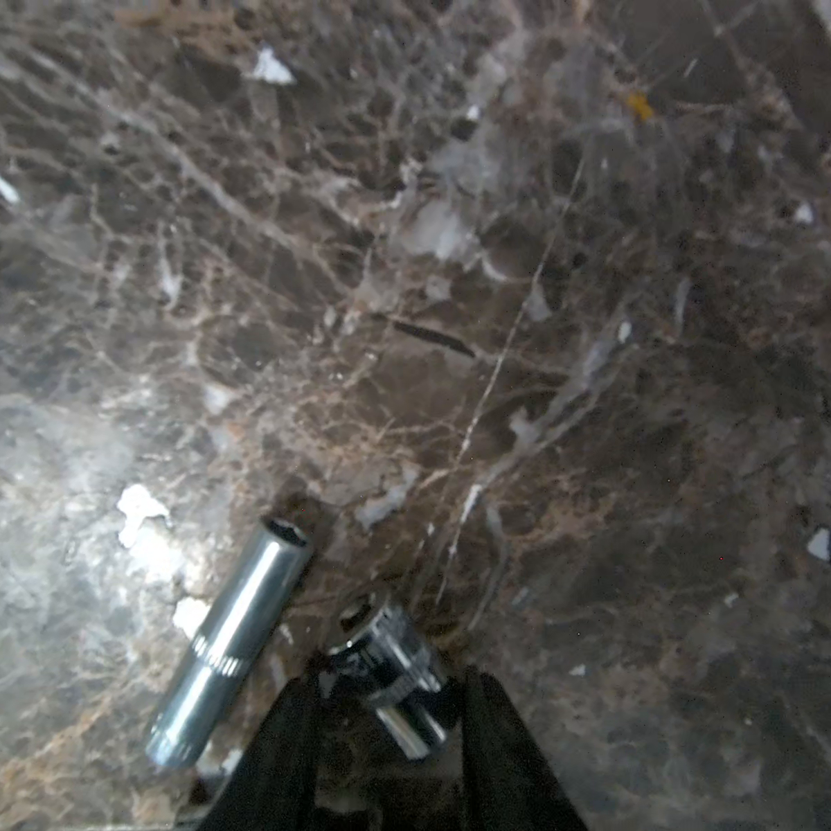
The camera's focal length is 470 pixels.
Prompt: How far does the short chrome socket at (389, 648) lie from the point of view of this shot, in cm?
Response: 9.0 cm

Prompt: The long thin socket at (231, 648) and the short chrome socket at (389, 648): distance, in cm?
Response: 2.9 cm

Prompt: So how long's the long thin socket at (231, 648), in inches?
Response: 2.0 in

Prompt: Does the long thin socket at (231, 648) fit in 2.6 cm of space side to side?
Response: yes

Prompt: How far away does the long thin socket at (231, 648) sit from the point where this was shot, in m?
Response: 0.087 m

